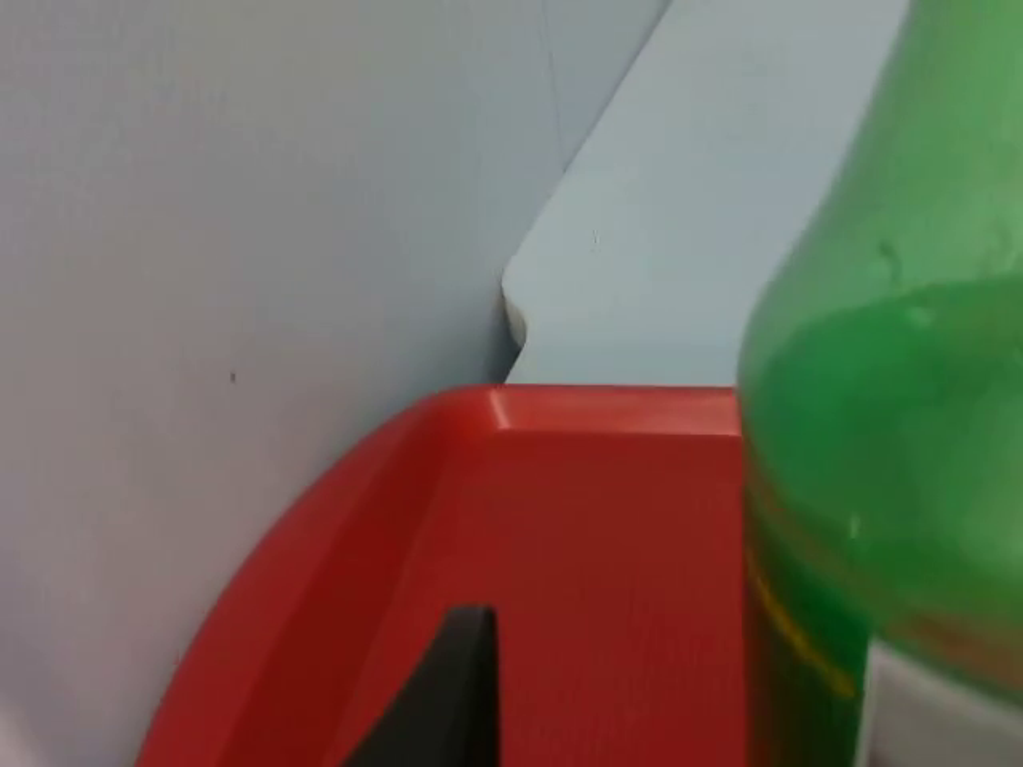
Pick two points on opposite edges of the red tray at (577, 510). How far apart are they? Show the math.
Actual size ≈ 14.1 cm
Opposite edges: (235, 576), (739, 576)
Size in pixels = 739 - 235 = 504 px
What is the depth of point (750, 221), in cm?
44.8
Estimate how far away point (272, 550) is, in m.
0.278
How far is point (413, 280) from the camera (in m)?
0.362
